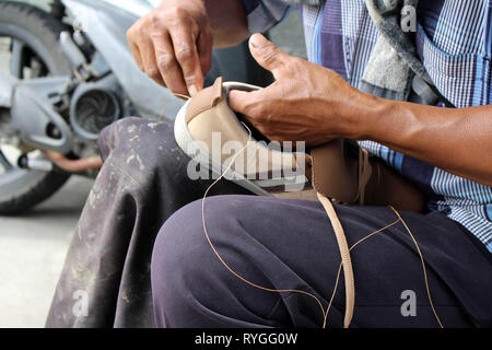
At what distance from the camera does the dark trousers at x=125, y=228 appear? Measure in inches. Digits only.

38.9

Can you estimate how far the dark trousers at x=125, y=228 is from the spot at pixel x=396, y=163? Measure in inches. Digits only.

13.9

Which has the larger depth value, the spot at pixel x=458, y=153 or the spot at pixel x=129, y=141?

spot at pixel x=129, y=141

How far back from the lens is the spot at pixel x=124, y=182? Measure in inches. Digits only.

38.8

Checking: how far is the spot at pixel x=458, y=153 from the spot at pixel x=124, y=182? Measure in inches. Digits only.

15.6

I want to know how far the spot at pixel x=396, y=163 is from the camera. Measure in inches. Digits only.

40.6

